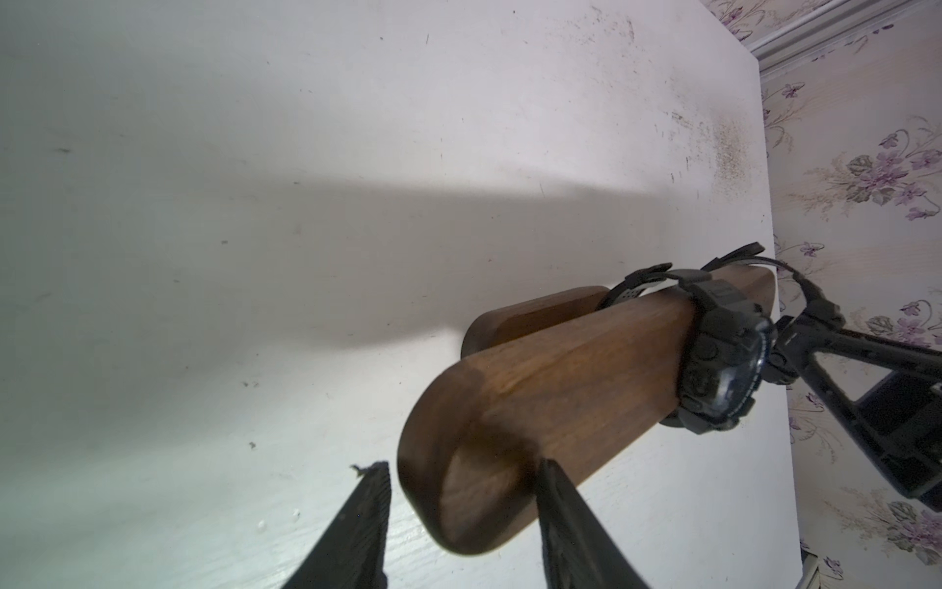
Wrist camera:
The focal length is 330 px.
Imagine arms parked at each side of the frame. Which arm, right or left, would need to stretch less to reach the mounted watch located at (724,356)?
right
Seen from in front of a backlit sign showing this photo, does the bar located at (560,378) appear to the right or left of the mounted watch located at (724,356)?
left
